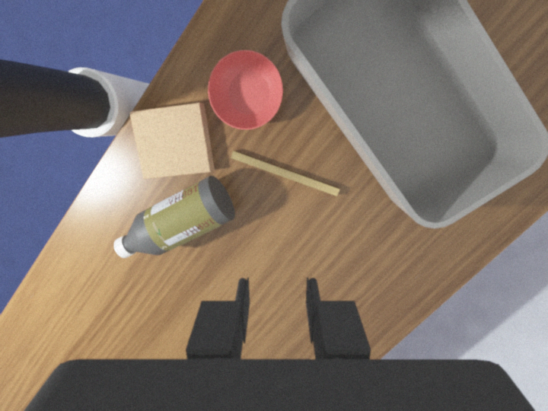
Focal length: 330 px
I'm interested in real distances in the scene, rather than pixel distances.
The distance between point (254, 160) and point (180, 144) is 102 millimeters.
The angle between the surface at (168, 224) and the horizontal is 4 deg.
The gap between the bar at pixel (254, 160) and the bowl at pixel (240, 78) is 36 millimeters.
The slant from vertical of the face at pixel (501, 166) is 0 deg.
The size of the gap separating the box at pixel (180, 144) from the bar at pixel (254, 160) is 28 millimeters.
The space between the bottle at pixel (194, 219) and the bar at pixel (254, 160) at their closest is 34 millimeters.
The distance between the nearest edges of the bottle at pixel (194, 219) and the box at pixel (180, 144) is 6 millimeters.
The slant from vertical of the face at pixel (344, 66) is 90 deg.
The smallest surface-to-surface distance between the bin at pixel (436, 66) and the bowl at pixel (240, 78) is 22 millimeters.
